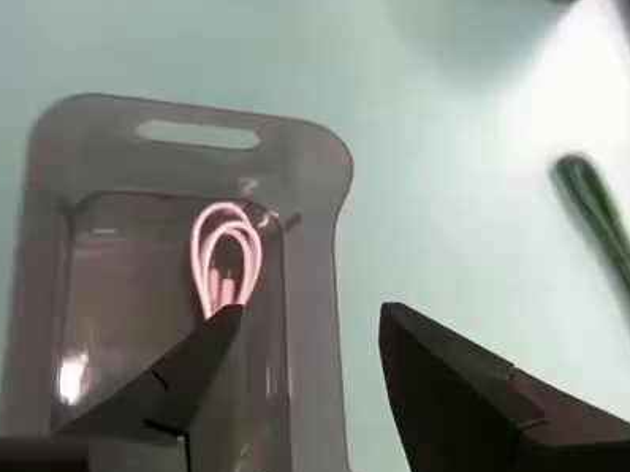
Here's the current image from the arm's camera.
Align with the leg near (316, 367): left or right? no leg visible
Estimate the distance from the fingertips to the tray near (89, 184). Say it as you would aloud. one hundred ninety-one millimetres
